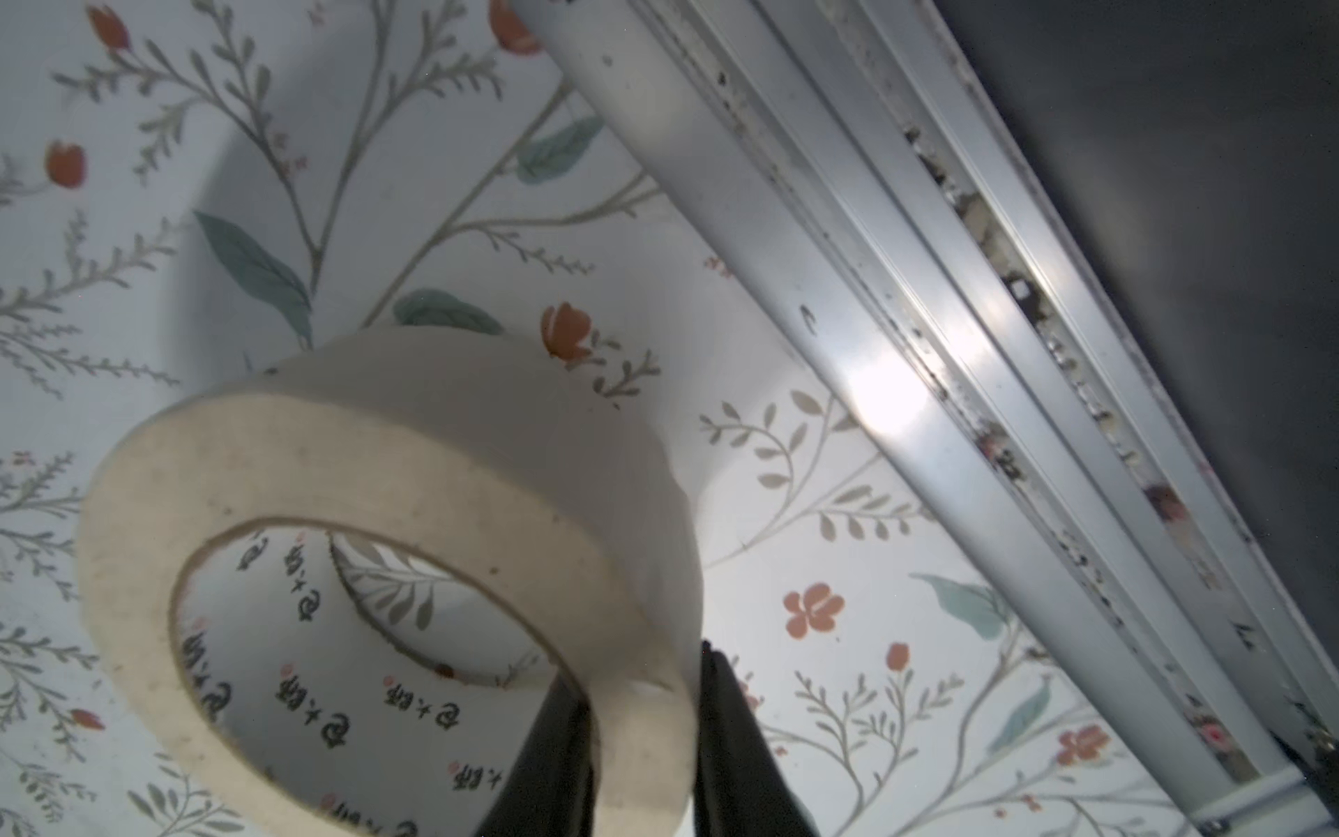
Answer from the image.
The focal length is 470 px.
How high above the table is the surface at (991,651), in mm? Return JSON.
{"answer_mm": 0}
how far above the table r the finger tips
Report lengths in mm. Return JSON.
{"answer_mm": 34}
